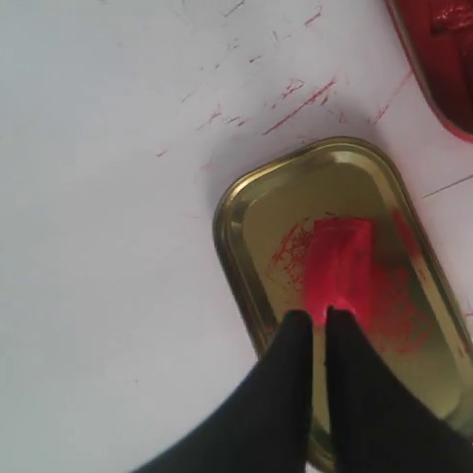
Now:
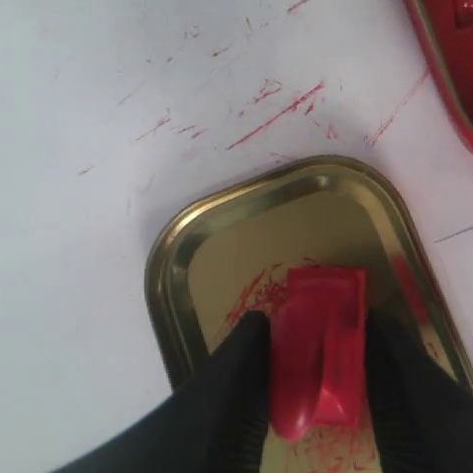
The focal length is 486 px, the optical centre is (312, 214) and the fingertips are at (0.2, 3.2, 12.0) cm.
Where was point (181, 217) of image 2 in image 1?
[235, 186]
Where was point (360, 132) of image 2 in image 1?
[364, 117]
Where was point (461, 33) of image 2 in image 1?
[436, 39]
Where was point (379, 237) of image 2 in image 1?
[381, 196]
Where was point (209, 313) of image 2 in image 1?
[259, 254]
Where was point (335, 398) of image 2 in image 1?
[349, 303]
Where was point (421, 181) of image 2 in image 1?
[411, 153]
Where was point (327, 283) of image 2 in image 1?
[342, 230]
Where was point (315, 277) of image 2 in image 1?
[333, 226]
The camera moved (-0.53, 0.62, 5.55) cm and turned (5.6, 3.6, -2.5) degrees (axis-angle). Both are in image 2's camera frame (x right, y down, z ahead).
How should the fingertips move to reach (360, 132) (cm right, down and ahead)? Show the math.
Match in image 1: (364, 117)
Lens distortion: small
Without the rotation = (364, 117) rotated by (-5.6, -3.6, 2.5) degrees = (336, 168)
Parallax in y = 168 - 132 = 36 px
Pixels from centre = 168 - 214 = -46 px
Depth = (focal length · move down - pixels from centre · move ahead) / parallax = (486 · 0.62 - (-46) · 5.55) / 36 = (301.32 - (-255.3)) / 36 = 556.62 / 36 = 15.5 cm
Right of the camera = (x - centre x) · depth / focal length = (360 - 312) · 15.5 / 486 = 1.5 cm
Down from the camera = (y - centre y) · depth / focal length = (132 - 214) · 15.5 / 486 = -2.6 cm
Offset = (right, down, depth) - fingertips = (1.5, -2.6, 15.5) - (0.2, 3.2, 12.0) = (1.3, -5.8, 3.5) cm
Would closing now pinch that exact spot? no
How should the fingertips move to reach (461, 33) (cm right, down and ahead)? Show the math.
Match in image 1: (436, 39)
Lens distortion: small
Without the rotation = (436, 39) rotated by (-5.6, -3.6, 2.5) degrees = (407, 98)
Parallax in y = 98 - 33 = 65 px
Pixels from centre = 98 - 214 = -116 px
Depth = (focal length · move down - pixels from centre · move ahead) / parallax = (486 · 0.62 - (-116) · 5.55) / 65 = (301.32 - (-643.8)) / 65 = 945.12 / 65 = 14.5 cm
Right of the camera = (x - centre x) · depth / focal length = (461 - 312) · 14.5 / 486 = 4.4 cm
Down from the camera = (y - centre y) · depth / focal length = (33 - 214) · 14.5 / 486 = -5.4 cm
Offset = (right, down, depth) - fingertips = (4.4, -5.4, 14.5) - (0.2, 3.2, 12.0) = (4.2, -8.6, 2.5) cm
Would closing now pinch that exact spot? no
